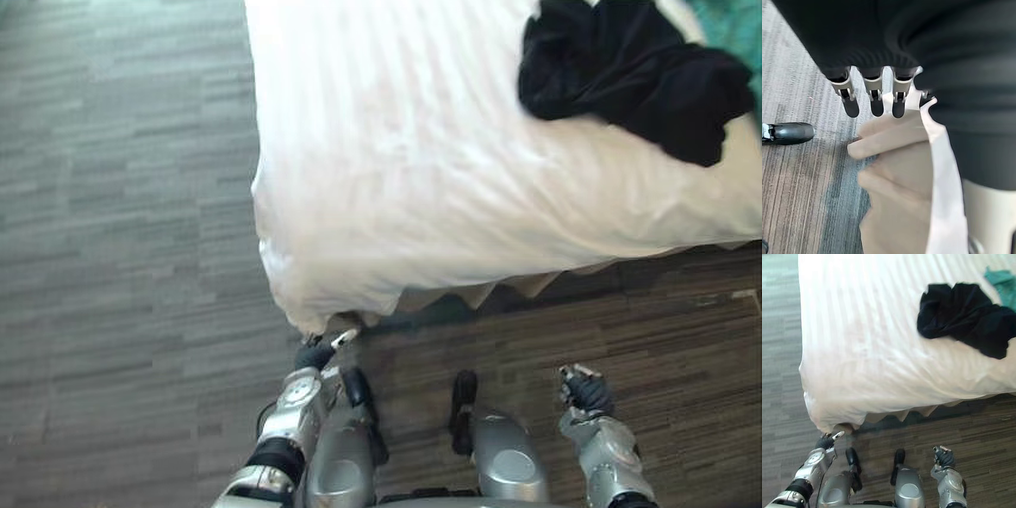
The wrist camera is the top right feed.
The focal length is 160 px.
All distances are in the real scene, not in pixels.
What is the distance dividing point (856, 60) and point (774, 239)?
0.63m

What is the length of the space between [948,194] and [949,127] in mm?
129

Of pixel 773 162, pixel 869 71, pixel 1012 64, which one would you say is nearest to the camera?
pixel 1012 64

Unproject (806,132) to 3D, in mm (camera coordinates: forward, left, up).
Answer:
(508, 264, -18)

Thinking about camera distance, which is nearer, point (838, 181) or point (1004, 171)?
point (1004, 171)

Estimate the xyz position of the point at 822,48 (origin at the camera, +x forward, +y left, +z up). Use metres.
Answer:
(0.075, 0.030, 0.036)

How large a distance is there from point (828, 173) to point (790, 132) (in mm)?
179

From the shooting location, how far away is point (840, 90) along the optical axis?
13.6 cm

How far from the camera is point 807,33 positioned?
0.07 meters

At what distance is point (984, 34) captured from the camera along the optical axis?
4.7 cm

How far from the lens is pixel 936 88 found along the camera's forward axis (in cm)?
6.4

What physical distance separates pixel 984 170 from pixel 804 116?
1.874 ft

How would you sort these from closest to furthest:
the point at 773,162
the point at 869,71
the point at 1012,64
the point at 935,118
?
the point at 1012,64
the point at 935,118
the point at 869,71
the point at 773,162

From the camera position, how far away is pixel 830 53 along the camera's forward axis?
7.7 centimetres

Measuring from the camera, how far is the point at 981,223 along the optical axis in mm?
68

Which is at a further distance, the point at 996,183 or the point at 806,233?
the point at 806,233

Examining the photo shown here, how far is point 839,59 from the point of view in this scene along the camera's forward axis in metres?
0.08

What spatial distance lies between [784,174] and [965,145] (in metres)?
0.58

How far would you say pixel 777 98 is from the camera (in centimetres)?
51.1

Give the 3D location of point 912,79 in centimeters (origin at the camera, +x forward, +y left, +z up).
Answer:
(13.0, -1.9, 3.8)

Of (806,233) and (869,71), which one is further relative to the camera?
(806,233)

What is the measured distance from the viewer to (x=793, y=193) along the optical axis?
49.6cm

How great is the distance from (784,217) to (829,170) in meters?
0.18
